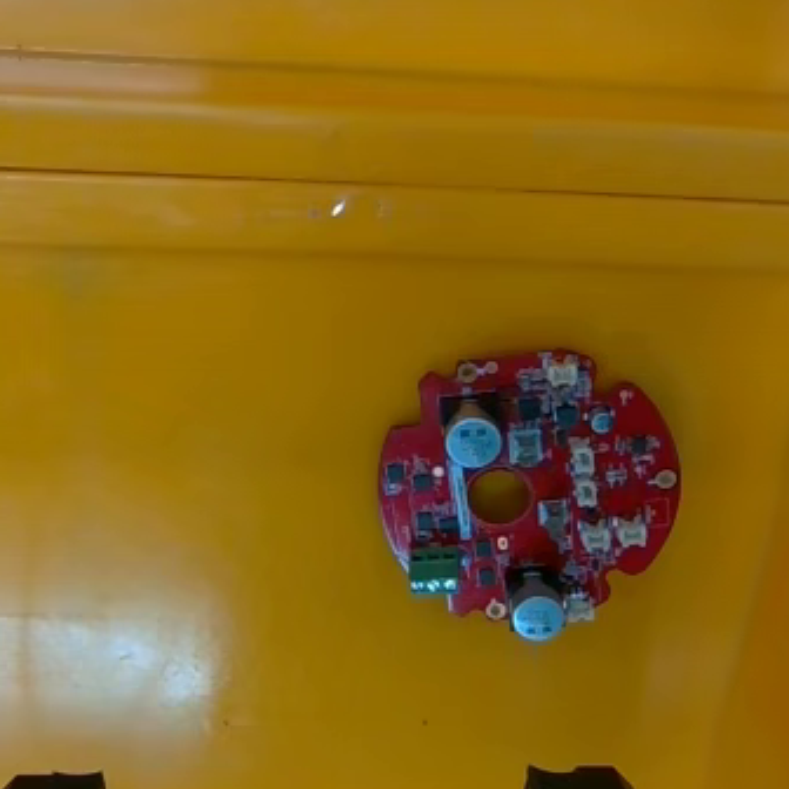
With sorted(objs, key=lambda o: o.x), would the round red circuit board at (585, 484) appear before or after a detection at the image's centre column?
1: after
2: before
1
Should a rope on the round red circuit board at (585, 484) be pulled leftwards to centre it in the frame?
1: yes
2: no
1
